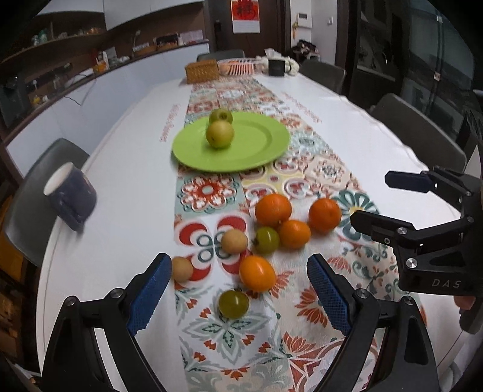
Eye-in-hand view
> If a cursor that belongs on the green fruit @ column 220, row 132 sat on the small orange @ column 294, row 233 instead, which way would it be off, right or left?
Right
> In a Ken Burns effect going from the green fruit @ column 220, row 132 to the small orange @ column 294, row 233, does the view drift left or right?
Right
